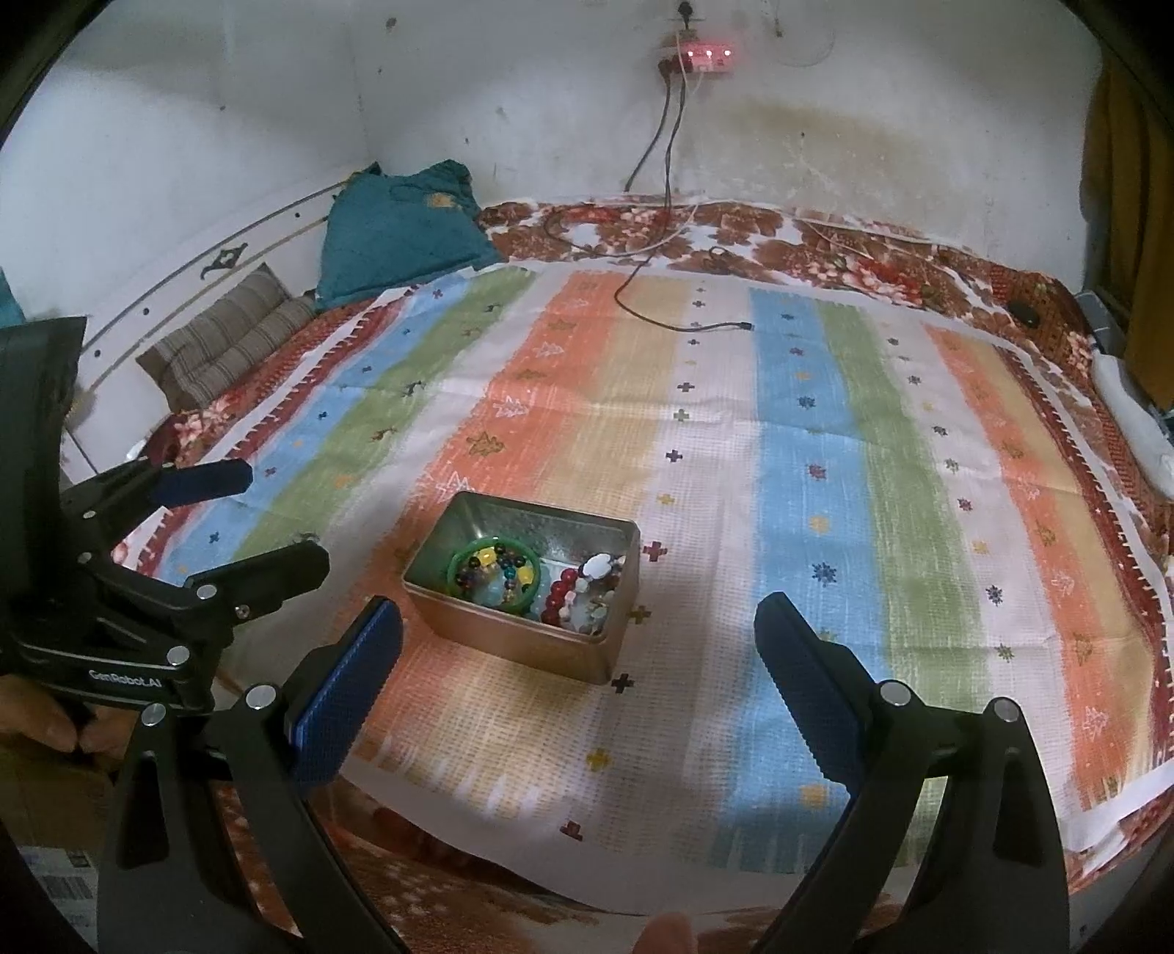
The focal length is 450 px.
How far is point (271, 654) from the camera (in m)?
0.287
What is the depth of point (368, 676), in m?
0.087
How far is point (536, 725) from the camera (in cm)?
25.5
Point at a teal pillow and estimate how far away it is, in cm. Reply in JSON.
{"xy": [393, 230], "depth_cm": 83.8}
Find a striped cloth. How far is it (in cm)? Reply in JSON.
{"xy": [874, 461], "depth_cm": 39.7}
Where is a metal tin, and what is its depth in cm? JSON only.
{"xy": [560, 534], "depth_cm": 33.1}
